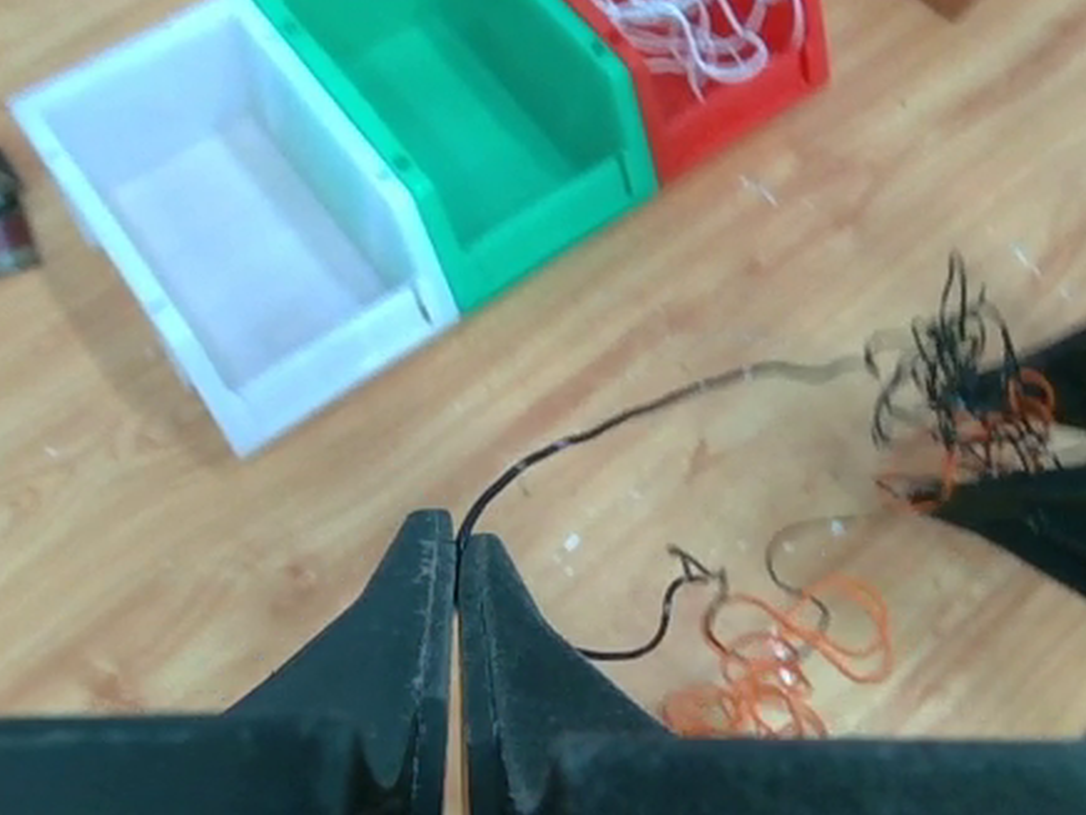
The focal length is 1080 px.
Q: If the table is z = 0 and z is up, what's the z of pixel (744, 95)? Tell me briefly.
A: Its height is 1.7 inches.
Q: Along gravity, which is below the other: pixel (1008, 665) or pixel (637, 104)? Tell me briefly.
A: Pixel (1008, 665) is lower.
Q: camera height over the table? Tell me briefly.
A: It's 18.8 inches up.
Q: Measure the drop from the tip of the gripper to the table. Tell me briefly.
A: The drop is 13.0 inches.
